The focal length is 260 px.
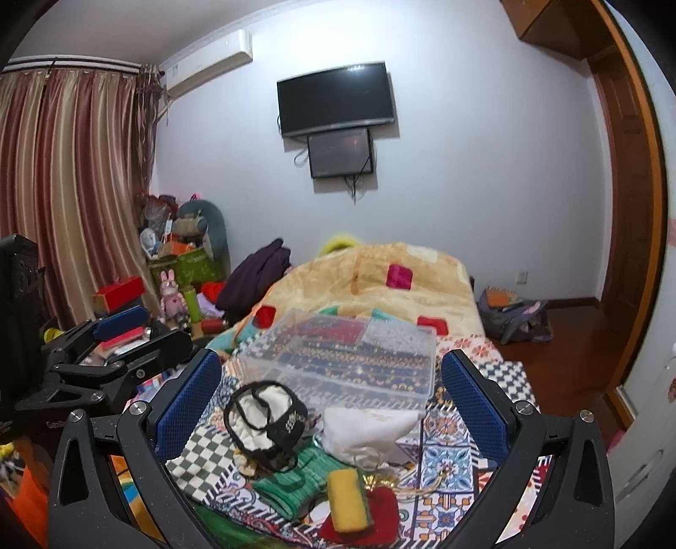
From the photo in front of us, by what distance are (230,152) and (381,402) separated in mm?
1951

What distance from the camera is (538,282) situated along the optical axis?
4.770 ft

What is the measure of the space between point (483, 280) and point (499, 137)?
97.5cm

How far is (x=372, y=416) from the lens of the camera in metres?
0.247

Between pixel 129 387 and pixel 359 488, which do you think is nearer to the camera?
pixel 129 387

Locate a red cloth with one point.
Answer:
[375, 513]

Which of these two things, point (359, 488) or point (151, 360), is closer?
point (151, 360)

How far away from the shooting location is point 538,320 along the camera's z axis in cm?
115.8

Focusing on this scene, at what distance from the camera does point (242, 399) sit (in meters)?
0.291

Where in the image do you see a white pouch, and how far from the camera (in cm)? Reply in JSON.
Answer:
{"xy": [368, 431], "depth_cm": 22.7}

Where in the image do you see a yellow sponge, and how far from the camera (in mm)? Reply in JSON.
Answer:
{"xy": [347, 501], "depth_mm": 162}

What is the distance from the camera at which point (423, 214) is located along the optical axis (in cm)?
153.4

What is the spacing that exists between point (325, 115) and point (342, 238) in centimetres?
81.7

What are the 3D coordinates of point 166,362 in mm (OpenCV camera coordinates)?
(-89, 45, 116)

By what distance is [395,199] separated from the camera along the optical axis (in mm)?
1548

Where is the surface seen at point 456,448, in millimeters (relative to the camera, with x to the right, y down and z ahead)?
(154, 206, 245)

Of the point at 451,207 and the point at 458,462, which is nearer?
the point at 458,462

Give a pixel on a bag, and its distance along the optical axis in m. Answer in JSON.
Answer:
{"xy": [516, 321], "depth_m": 1.173}

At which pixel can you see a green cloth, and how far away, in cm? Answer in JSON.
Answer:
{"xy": [296, 482], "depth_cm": 19.7}

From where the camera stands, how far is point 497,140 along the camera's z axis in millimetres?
1225

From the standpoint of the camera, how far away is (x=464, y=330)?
61.3 cm

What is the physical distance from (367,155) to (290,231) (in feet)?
2.424
